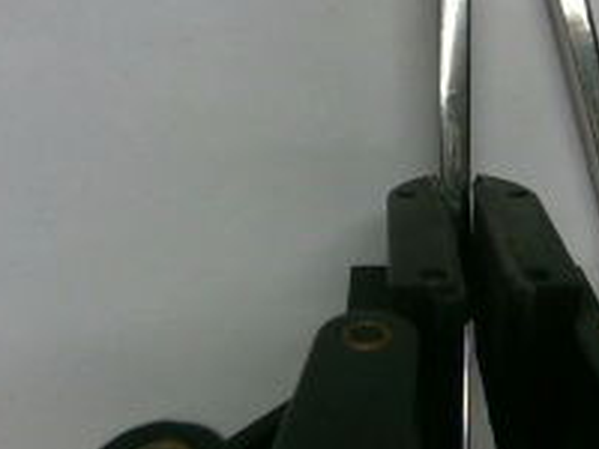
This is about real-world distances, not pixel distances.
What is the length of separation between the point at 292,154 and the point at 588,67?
0.06m

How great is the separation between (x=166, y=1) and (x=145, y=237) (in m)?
0.04

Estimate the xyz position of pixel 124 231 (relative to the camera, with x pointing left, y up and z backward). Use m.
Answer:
(0.030, -0.001, -0.121)

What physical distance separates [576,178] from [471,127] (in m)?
0.02

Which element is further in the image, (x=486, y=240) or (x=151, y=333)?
(x=151, y=333)

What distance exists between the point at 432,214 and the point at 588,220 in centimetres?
4.2

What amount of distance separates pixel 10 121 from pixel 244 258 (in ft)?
0.16

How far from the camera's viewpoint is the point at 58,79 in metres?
0.12

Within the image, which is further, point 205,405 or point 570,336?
point 205,405

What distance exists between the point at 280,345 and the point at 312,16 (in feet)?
0.19

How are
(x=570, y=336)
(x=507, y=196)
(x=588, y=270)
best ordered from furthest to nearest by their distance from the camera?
1. (x=588, y=270)
2. (x=507, y=196)
3. (x=570, y=336)

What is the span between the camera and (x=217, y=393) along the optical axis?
0.391 ft

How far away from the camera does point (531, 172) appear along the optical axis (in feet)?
0.37

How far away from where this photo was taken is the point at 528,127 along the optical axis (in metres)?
0.11

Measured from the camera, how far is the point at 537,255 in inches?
2.94

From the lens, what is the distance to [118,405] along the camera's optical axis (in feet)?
0.40

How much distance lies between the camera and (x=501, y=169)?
107 mm

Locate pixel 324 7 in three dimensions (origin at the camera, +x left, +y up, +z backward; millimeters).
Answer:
(-5, 39, -117)

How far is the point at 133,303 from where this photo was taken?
4.75 inches

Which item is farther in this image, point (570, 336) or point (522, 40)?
point (522, 40)

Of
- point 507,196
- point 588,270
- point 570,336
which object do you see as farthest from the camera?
point 588,270

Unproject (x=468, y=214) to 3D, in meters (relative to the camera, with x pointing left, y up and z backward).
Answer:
(-0.026, 0.002, -0.098)

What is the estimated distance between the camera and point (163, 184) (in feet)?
0.39
